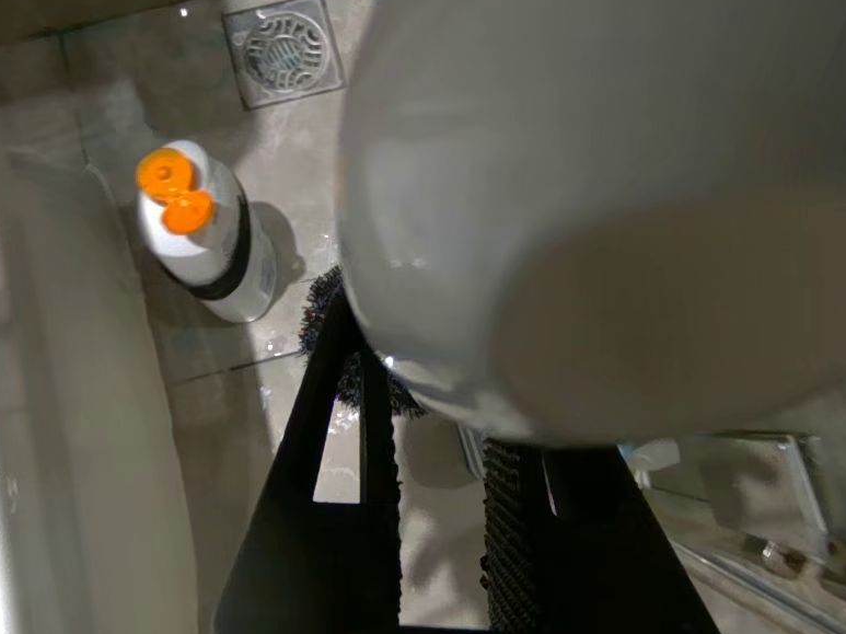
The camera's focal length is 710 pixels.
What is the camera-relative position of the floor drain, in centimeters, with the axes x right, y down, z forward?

(-7.3, -27.2, 67.1)

